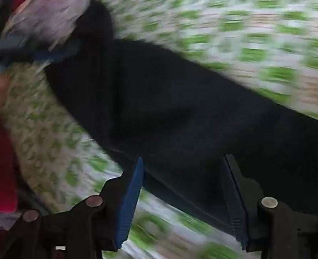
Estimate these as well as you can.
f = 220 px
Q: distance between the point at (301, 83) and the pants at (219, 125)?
8.6 cm
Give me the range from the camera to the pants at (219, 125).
18.3 cm
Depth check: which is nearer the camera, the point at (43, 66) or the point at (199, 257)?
The point at (199, 257)
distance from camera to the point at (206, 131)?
18.9 cm
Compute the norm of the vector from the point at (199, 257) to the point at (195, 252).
0.6 cm
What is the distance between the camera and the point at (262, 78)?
18.9 cm
